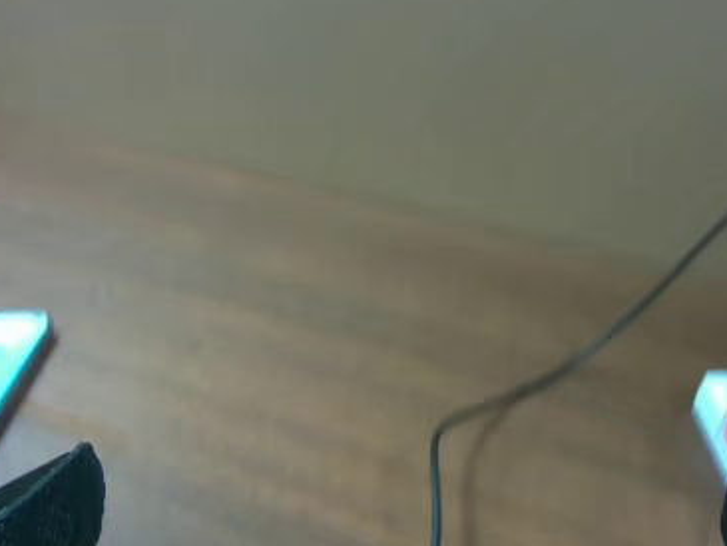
Depth to pixel x=28, y=537, please. No need to be exact.
Answer: about 8 cm
I need the actual distance from pixel x=387, y=220 to pixel x=644, y=409, not the on-screen one. No need to be exact.
Answer: about 31 cm
Find the distance between pixel x=194, y=337 and the camera. No need to be exact.
Answer: about 43 cm
For this image, determine the depth of pixel x=562, y=12. No need to be exact.
Answer: about 52 cm
From the camera, how far is pixel x=367, y=228? No need to be exact.
Answer: about 61 cm
